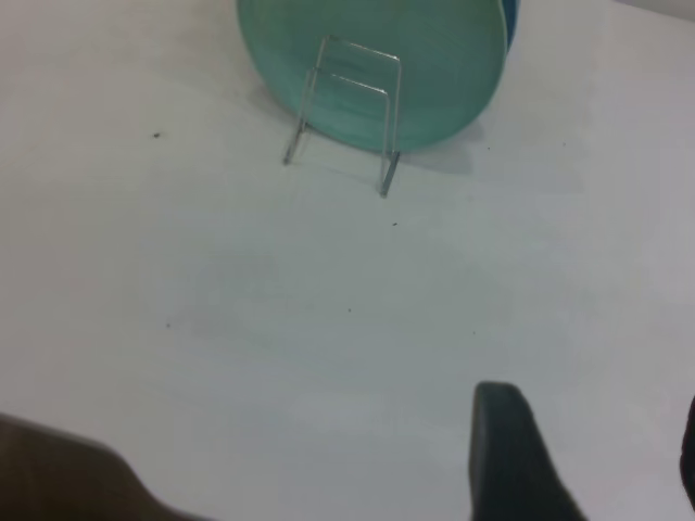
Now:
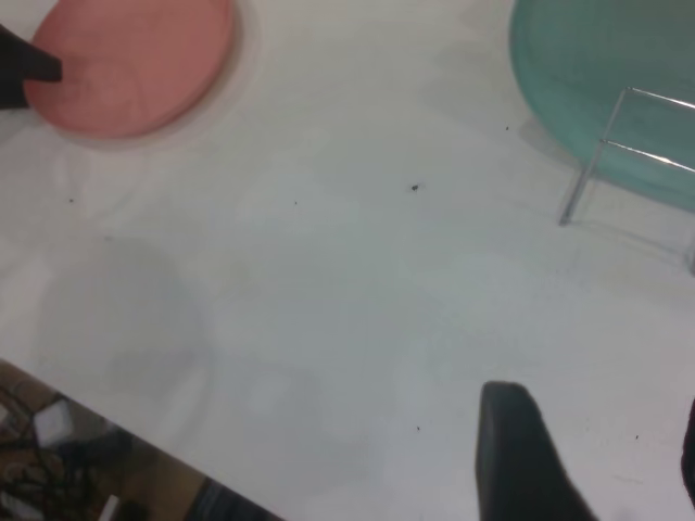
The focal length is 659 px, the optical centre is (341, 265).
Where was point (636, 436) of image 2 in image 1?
[350, 311]
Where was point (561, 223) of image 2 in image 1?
[284, 162]
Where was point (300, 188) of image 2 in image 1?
[43, 134]
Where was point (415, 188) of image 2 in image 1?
[156, 135]
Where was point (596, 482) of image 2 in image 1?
[323, 347]
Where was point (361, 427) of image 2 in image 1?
[115, 331]
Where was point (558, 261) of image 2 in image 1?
[284, 190]
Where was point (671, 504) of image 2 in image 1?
[379, 355]
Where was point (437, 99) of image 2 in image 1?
[174, 68]
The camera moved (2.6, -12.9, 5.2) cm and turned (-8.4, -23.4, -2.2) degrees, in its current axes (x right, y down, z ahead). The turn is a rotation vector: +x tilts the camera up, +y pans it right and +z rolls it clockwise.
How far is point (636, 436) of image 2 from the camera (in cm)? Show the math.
In image 1: (350, 311)
Lens distortion: small
Without the rotation = (350, 311) rotated by (8.4, 23.4, 2.2) degrees = (637, 219)
Parallax in y = 219 - 436 = -217 px
Pixels from centre = 219 - 265 = -46 px
Depth = (focal length * move down - pixels from centre * move ahead) / parallax = (659 * (-12.9) - (-46) * 5.2) / (-217) = (-8501.1 - (-239.2)) / (-217) = -8261.9 / (-217) = 38.1 cm
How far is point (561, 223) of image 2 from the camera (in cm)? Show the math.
In image 1: (284, 162)
Lens distortion: small
Without the rotation = (284, 162) rotated by (8.4, 23.4, 2.2) degrees = (571, 54)
Parallax in y = 54 - 223 = -169 px
Pixels from centre = 54 - 265 = -211 px
Depth = (focal length * move down - pixels from centre * move ahead) / parallax = (659 * (-12.9) - (-211) * 5.2) / (-169) = (-8501.1 - (-1097.2)) / (-169) = -7403.9 / (-169) = 43.8 cm
